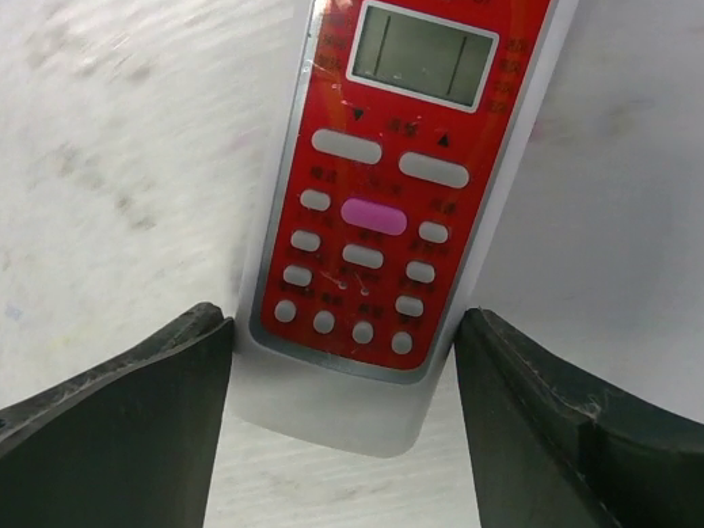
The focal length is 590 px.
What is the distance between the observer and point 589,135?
137 mm

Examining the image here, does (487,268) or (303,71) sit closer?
(303,71)

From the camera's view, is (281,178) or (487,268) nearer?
(281,178)

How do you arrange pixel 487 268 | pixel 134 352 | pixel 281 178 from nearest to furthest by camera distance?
pixel 134 352, pixel 281 178, pixel 487 268

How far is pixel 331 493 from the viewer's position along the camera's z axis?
0.626ft

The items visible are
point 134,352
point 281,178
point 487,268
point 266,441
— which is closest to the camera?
point 134,352

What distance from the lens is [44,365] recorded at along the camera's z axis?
0.177 metres

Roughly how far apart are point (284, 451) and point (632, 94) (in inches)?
5.47

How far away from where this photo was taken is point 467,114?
0.117m

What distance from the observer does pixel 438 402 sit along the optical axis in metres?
0.173

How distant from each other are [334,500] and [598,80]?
146 millimetres

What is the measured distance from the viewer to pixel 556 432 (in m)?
0.077

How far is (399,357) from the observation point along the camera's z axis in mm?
143

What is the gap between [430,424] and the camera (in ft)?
0.579

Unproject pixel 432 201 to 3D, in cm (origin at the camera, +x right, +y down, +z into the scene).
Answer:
(1.7, -1.3, 12.5)

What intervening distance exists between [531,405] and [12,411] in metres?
0.074

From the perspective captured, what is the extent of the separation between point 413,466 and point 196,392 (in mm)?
93

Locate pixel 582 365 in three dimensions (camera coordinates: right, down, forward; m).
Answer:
(0.064, 0.028, 0.164)

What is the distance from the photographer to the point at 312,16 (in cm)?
11.3

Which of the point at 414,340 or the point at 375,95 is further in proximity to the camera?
the point at 414,340

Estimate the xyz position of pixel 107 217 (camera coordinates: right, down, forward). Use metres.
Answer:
(-0.064, -0.012, 0.155)

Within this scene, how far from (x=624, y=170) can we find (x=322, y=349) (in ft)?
0.278

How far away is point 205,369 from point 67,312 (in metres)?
0.070
